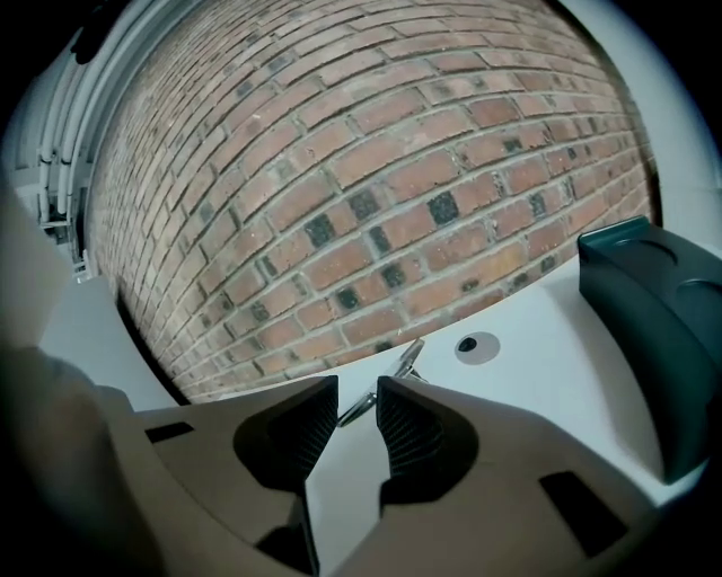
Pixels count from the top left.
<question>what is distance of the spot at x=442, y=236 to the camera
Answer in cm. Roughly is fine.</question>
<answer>24 cm</answer>
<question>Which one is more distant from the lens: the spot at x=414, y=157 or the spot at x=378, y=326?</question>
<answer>the spot at x=378, y=326</answer>
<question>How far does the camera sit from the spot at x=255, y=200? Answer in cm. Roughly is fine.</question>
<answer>25 cm</answer>
